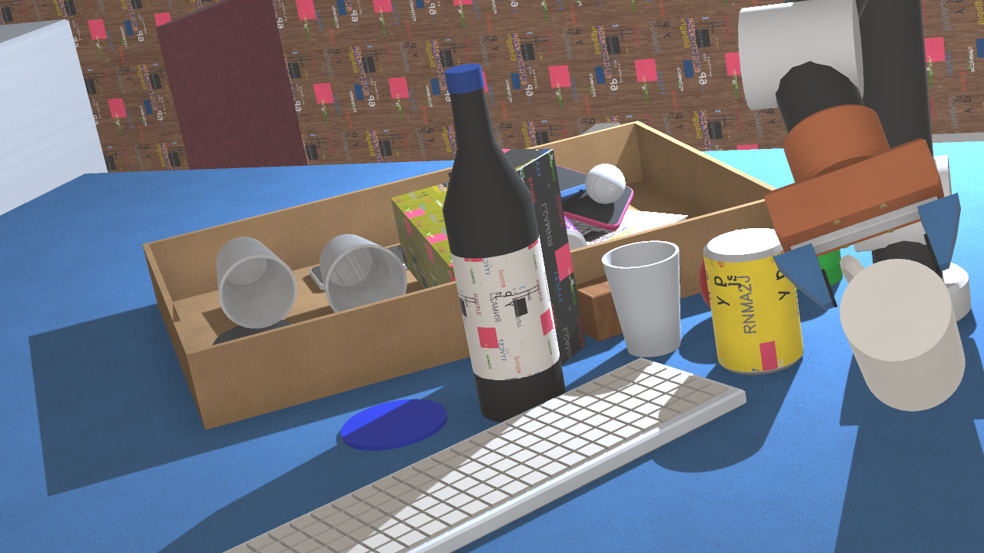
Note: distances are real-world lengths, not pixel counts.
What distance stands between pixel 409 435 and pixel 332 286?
36.8 cm

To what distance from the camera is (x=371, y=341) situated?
5.098 feet

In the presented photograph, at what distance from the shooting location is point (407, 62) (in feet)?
18.01

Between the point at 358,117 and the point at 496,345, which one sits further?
the point at 358,117

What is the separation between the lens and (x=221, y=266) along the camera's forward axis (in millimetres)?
1656

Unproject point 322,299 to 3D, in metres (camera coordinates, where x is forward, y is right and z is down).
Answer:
(1.812, -0.183, 0.024)

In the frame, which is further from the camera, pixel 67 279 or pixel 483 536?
pixel 67 279

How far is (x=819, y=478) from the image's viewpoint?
4.061ft

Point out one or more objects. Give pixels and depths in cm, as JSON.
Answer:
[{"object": "cup", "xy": [254, 283], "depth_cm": 171.7}, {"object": "bottle", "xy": [497, 263], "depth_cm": 137.9}]

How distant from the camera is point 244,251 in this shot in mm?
1642

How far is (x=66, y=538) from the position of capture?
136.5 centimetres

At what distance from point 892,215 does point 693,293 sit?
45.7cm

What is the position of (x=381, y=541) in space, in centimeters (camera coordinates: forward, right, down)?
(122.6, -8.1, 19.4)

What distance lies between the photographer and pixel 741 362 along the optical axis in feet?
4.69

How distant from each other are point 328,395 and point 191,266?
1.317 feet

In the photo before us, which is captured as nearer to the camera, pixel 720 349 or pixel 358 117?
pixel 720 349

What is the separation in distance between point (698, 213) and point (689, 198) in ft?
0.10

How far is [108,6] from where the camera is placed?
589.3 cm
